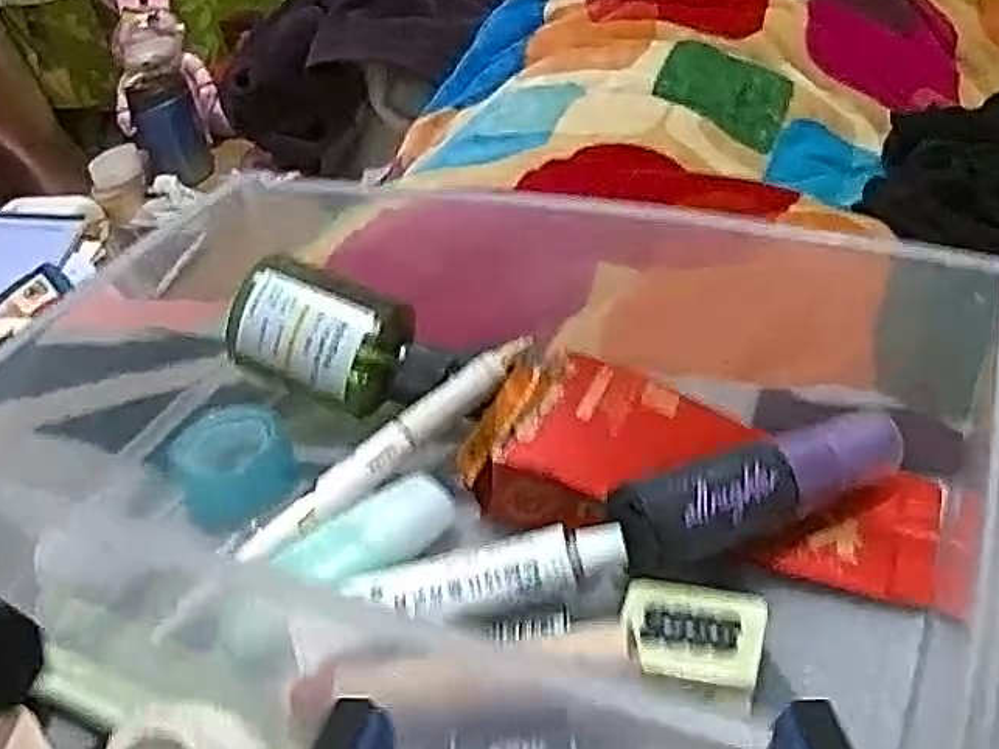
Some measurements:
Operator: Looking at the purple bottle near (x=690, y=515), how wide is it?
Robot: 2.4 cm
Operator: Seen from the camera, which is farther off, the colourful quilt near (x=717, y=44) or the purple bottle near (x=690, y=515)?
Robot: the colourful quilt
